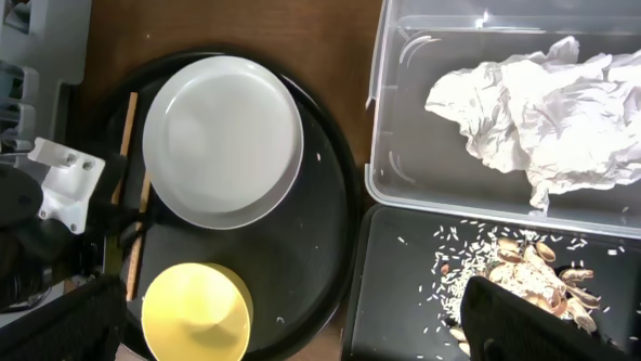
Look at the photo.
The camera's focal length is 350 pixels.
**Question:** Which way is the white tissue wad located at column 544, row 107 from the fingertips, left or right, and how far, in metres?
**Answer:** Right 0.216 metres.

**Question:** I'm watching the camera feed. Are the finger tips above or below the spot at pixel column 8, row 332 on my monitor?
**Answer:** Above.

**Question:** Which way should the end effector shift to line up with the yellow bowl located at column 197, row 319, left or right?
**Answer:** Left.

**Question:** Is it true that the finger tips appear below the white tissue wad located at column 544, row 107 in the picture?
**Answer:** Yes.

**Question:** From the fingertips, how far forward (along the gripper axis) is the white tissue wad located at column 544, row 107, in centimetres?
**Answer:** 22.2 centimetres.

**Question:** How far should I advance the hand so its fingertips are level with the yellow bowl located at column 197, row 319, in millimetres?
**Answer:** 213 millimetres.

